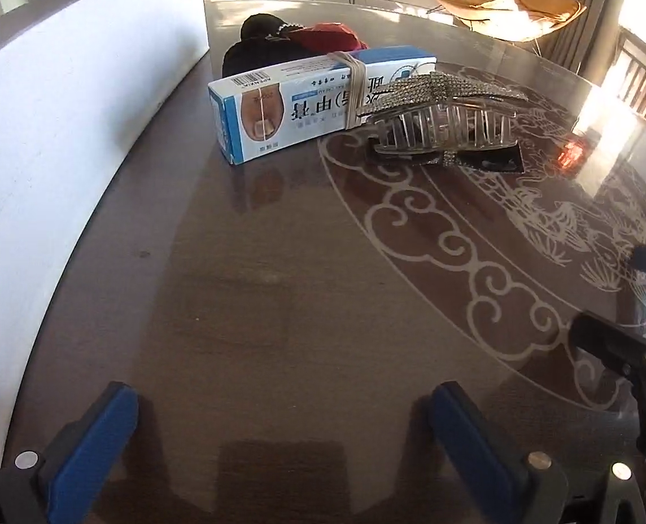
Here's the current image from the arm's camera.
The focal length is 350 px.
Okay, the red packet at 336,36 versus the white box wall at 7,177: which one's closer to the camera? The white box wall
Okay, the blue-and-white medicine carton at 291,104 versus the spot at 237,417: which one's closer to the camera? The spot at 237,417
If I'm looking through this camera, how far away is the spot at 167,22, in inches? 7.3 in
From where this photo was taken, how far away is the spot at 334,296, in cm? 13.5 cm
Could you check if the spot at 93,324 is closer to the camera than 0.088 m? No
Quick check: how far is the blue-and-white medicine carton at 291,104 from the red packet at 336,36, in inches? 2.6 in
